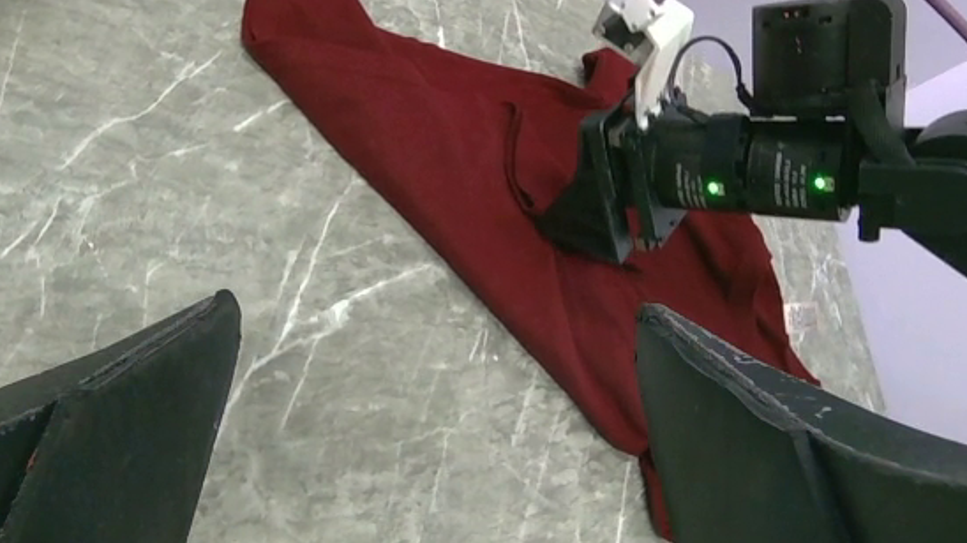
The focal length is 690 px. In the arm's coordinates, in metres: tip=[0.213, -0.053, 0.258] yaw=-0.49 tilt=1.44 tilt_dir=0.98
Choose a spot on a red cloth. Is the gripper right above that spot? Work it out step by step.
Red cloth: pixel (466, 141)
Where the gripper would land: (136, 480)
Offset right in the picture ≈ 0.182 m
Offset up in the picture ≈ 0.275 m
Picture right, in the arm's axes = (cos(yaw), sin(yaw)) = (cos(-0.49), sin(-0.49)) = (0.882, -0.471)
Picture up, in the arm's axes = (-sin(yaw), cos(yaw)) = (0.471, 0.882)
Move = offset right · picture right + offset up · picture up = 0.182 · (0.882, -0.471) + 0.275 · (0.471, 0.882) = (0.290, 0.157) m
Goal = tip + move = (0.213, -0.053) + (0.290, 0.157) = (0.503, 0.104) m
Length of the move = √(0.290² + 0.157²) = 0.330 m
Lined up (within 0.02 m)? 0.330 ≥ 0.02, so no
